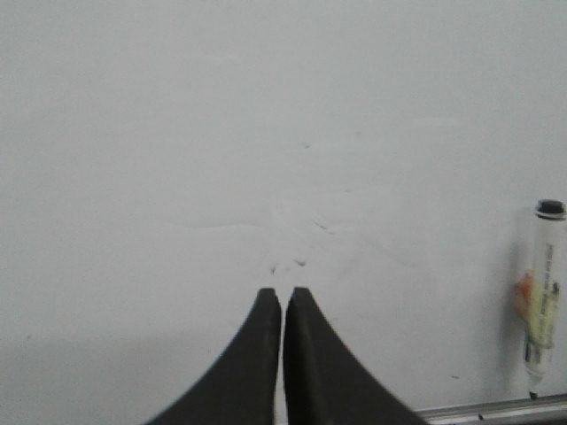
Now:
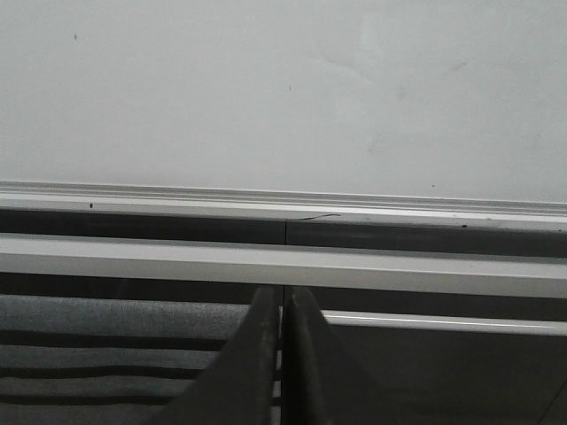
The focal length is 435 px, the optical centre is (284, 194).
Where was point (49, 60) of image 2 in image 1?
[1, 364]
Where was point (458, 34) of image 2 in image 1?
[329, 302]
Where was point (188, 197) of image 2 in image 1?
out of view
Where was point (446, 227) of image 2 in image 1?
out of view
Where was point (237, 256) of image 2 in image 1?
out of view
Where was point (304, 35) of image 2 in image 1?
[216, 317]
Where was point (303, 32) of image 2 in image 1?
[215, 315]
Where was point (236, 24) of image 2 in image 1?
[162, 316]
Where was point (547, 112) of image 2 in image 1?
[407, 344]
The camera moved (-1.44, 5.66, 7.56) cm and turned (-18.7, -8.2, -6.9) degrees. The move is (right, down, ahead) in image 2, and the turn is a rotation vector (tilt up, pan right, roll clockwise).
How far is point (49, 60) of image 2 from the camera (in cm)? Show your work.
Match in image 1: (1, 364)
Lens distortion: small
Corrected for the turn = (1, 364) rotated by (18.7, 8.2, 6.9) degrees = (87, 181)
Parallax in y = 181 - 60 = 121 px
Pixels from centre = 181 - 194 = -13 px
Depth = (focal length × move down - pixels from centre × move ahead) / parallax = (435 × 5.66 - (-13) × 7.56) / 121 = (2462.1 - (-98.28)) / 121 = 2560.38 / 121 = 21.2 cm
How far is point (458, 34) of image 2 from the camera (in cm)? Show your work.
Match in image 1: (329, 302)
Lens distortion: small
Corrected for the turn = (329, 302) rotated by (18.7, 8.2, 6.9) degrees = (387, 167)
Parallax in y = 167 - 34 = 133 px
Pixels from centre = 167 - 194 = -27 px
Depth = (focal length × move down - pixels from centre × move ahead) / parallax = (435 × 5.66 - (-27) × 7.56) / 133 = (2462.1 - (-204.12)) / 133 = 2666.22 / 133 = 20.0 cm
